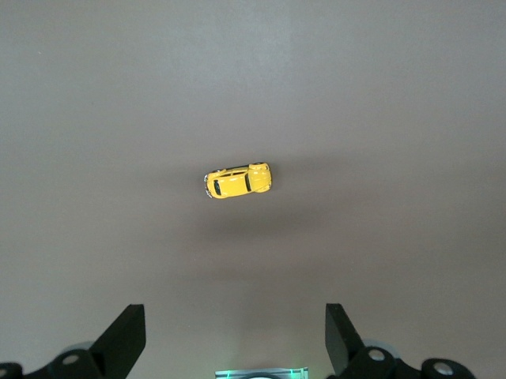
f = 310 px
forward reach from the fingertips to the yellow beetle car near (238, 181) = 32.6 centimetres
